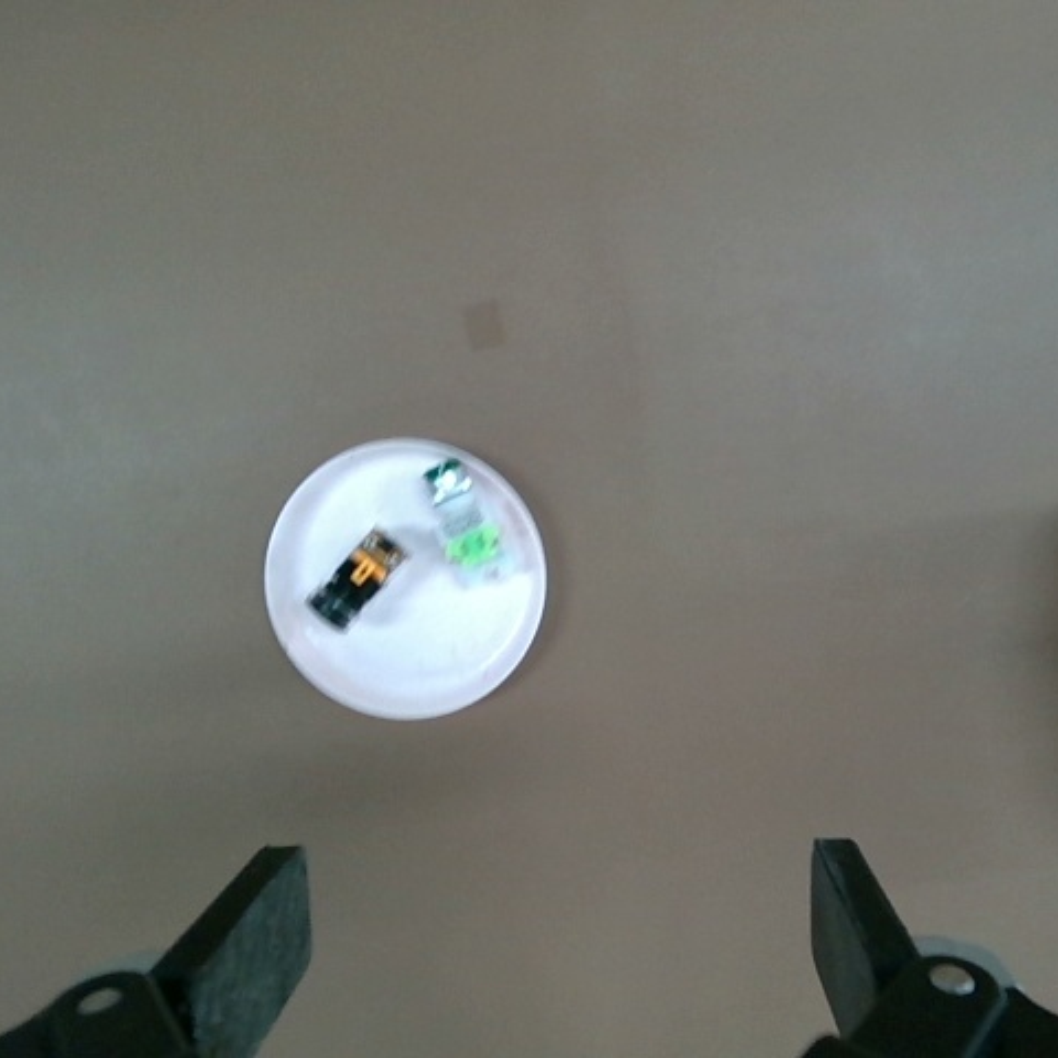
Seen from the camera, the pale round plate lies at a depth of 58.9 cm.
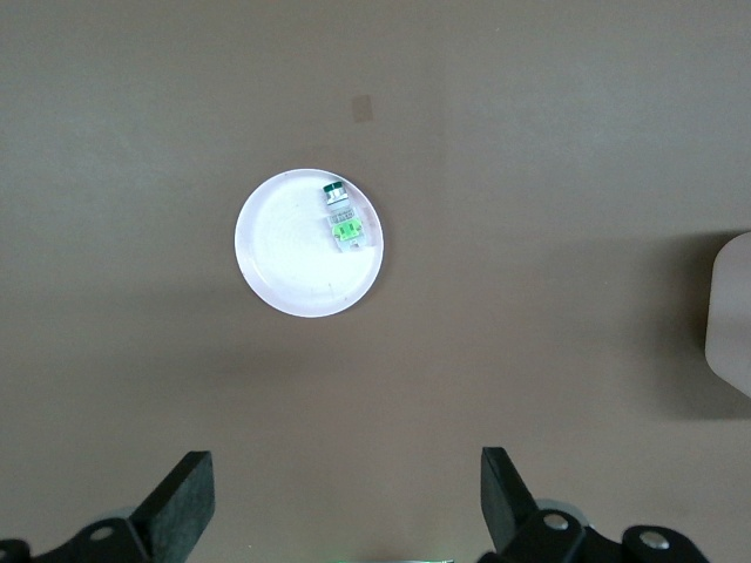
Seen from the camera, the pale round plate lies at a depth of 58.5 cm.
